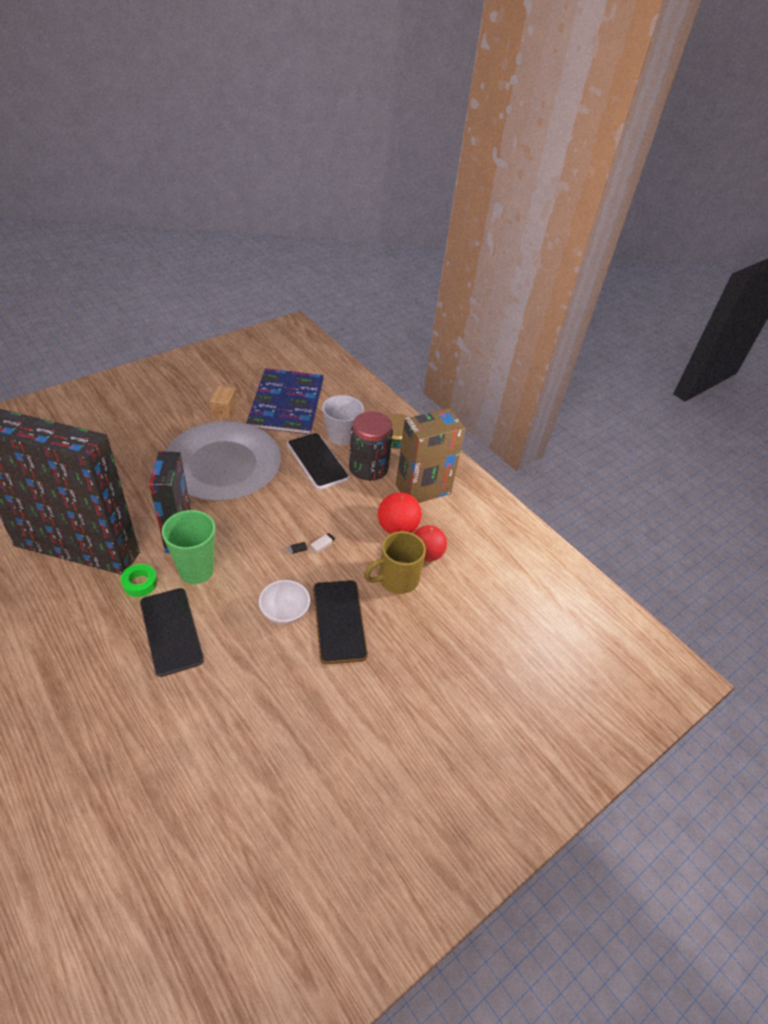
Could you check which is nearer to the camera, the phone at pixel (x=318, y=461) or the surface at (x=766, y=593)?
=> the phone at pixel (x=318, y=461)
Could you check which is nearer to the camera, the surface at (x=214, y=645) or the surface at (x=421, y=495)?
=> the surface at (x=214, y=645)
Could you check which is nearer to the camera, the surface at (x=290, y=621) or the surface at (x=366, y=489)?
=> the surface at (x=290, y=621)
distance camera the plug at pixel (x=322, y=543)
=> 125 centimetres
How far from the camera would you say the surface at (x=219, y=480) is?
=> 134 centimetres
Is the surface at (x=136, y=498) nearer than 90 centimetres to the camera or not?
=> nope
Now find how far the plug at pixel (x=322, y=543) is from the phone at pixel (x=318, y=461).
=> 22 centimetres
